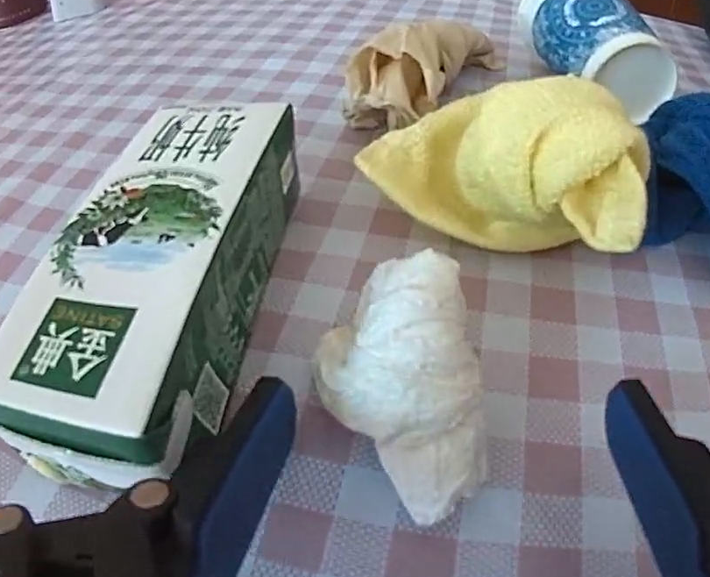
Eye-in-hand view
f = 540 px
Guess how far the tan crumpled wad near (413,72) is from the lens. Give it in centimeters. 20.3 centimeters
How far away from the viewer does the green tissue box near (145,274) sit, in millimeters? 123 millimeters
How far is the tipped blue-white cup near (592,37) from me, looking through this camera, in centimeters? 21.8 centimeters
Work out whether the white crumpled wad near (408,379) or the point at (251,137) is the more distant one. the point at (251,137)
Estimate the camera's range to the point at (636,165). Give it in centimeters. 13.4 centimeters
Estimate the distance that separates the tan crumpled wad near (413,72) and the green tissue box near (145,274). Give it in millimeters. 137 millimeters
